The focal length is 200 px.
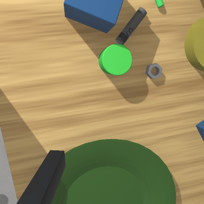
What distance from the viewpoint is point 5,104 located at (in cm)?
21.9

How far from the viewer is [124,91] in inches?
9.31

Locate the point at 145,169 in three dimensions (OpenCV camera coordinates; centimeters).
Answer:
(5.3, 8.3, 24.6)

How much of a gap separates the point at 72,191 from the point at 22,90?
131 millimetres

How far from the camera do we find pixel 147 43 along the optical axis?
232 millimetres

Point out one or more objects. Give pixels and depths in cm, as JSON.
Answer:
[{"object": "nut", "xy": [158, 70], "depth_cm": 23.4}, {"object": "cylinder", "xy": [115, 59], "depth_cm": 20.0}, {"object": "battery", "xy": [131, 26], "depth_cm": 21.5}]

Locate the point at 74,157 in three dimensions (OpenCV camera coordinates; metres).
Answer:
(-0.030, 0.061, 0.225)

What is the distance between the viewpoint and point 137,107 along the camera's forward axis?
0.242 meters

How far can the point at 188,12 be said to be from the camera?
0.233 meters

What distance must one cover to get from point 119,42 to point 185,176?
0.196 m

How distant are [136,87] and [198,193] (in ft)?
0.587

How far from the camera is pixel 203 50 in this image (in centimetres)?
22.3

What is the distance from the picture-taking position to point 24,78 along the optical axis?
218 millimetres

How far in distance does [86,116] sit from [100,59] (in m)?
0.067

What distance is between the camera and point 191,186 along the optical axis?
0.896 ft
